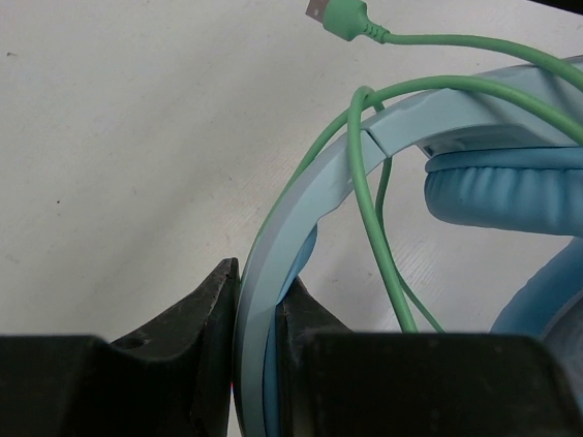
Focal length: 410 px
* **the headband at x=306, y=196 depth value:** 10 cm
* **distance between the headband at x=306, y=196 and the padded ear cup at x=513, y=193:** 6 cm
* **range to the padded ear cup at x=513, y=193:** 11 cm
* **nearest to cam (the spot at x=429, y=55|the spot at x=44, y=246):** the spot at x=44, y=246
